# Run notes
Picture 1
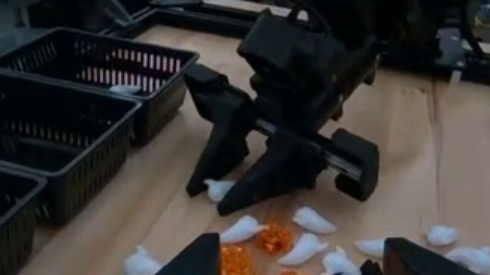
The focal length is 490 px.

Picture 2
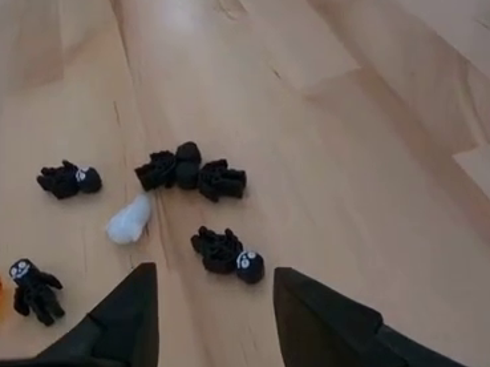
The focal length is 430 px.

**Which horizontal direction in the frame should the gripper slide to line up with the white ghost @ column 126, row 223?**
left

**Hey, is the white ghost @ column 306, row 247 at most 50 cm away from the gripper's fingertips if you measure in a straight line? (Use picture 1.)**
yes

